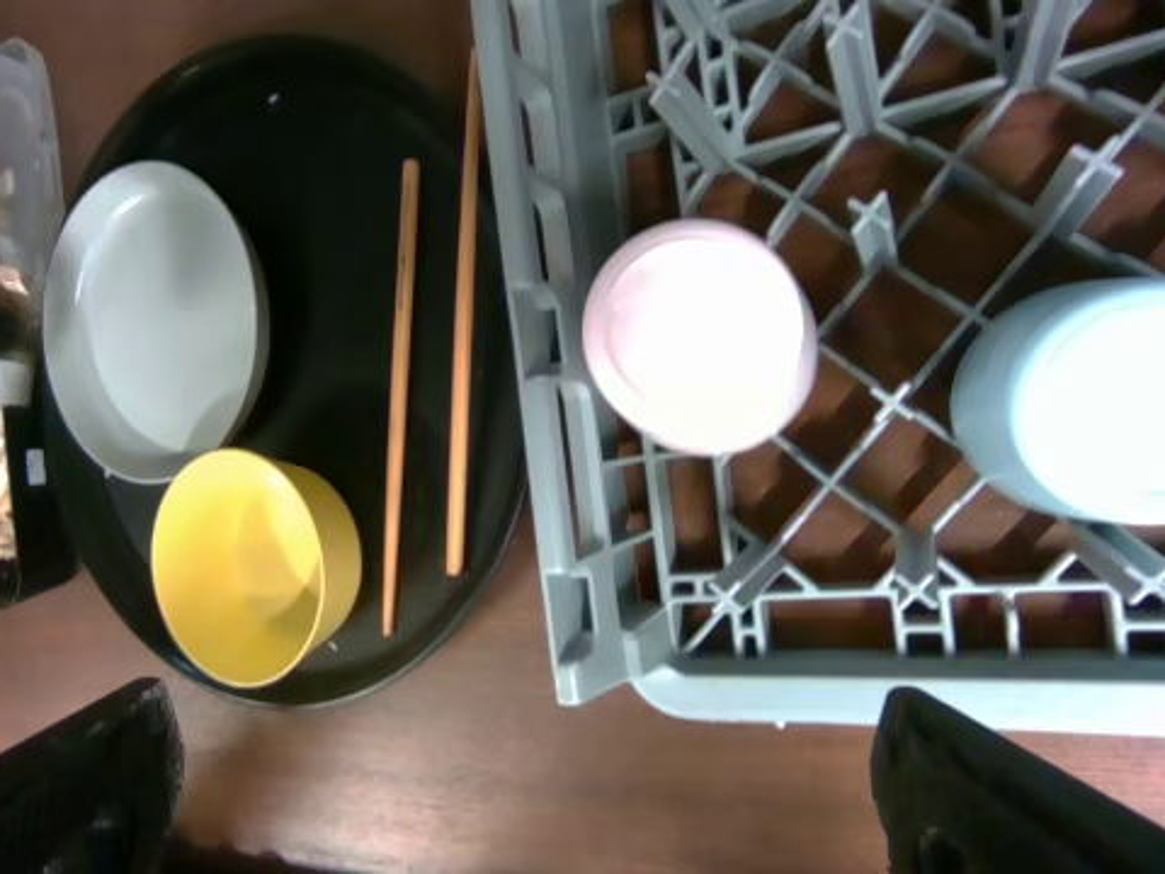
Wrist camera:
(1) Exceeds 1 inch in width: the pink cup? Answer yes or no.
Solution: yes
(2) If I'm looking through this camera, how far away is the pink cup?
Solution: 8.1 inches
